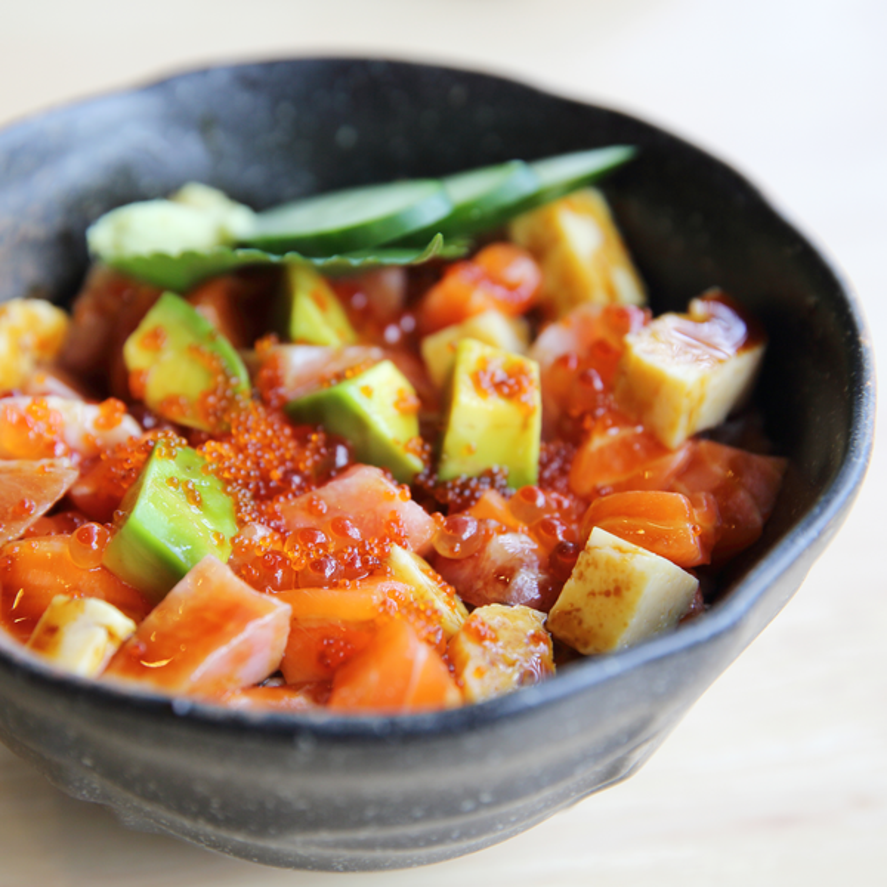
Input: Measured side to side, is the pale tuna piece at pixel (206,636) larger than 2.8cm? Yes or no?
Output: no
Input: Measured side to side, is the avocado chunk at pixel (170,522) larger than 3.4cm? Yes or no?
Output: no
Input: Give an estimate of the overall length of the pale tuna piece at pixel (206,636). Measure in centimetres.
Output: approx. 2.9cm
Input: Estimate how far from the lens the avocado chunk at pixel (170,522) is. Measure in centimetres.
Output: approx. 20.6cm
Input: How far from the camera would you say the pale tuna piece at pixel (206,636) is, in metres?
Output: approx. 0.190m
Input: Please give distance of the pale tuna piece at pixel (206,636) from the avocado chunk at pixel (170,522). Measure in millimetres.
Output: approx. 24mm
